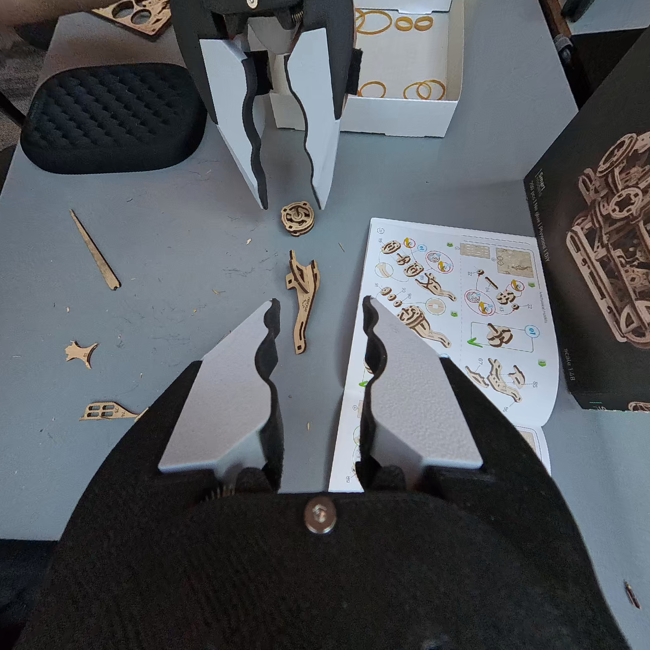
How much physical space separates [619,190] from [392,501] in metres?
0.22

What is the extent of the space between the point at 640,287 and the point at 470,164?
0.17m

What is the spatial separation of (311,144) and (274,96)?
0.378 ft

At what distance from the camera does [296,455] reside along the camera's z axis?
7.82 inches

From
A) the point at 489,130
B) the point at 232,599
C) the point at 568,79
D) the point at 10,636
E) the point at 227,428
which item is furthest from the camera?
the point at 568,79

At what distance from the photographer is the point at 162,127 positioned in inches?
10.41

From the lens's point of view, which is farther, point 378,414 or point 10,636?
point 10,636

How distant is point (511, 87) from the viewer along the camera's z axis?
277mm

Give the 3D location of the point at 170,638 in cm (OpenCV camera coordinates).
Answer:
(-2.1, 4.3, 3.8)

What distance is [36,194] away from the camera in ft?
0.90

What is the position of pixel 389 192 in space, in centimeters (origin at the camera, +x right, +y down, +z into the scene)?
(6.0, -12.3, 25.3)

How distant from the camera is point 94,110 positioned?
27.5cm

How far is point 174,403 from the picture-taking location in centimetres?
7.7

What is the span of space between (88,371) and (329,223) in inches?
9.36

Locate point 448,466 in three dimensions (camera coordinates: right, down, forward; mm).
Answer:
(28, 32, 62)

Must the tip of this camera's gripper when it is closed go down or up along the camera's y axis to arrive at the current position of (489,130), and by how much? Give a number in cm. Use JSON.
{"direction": "up", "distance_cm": 17.6}

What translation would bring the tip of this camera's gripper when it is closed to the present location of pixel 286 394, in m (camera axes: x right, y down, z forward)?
(-0.028, 0.067, 0.057)

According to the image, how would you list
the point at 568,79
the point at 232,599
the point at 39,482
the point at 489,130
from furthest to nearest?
1. the point at 568,79
2. the point at 489,130
3. the point at 39,482
4. the point at 232,599

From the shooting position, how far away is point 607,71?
0.901 feet

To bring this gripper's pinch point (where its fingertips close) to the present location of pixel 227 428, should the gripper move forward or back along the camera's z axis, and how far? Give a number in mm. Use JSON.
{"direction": "back", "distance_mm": 83}

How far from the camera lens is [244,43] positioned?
171 millimetres

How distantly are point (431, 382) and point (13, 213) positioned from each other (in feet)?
1.34

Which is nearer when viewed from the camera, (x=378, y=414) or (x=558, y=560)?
(x=558, y=560)

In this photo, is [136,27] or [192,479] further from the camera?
[136,27]

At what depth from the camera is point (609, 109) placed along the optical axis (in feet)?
0.55

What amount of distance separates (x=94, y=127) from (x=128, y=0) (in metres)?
0.21

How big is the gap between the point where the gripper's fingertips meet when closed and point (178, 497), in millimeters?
112
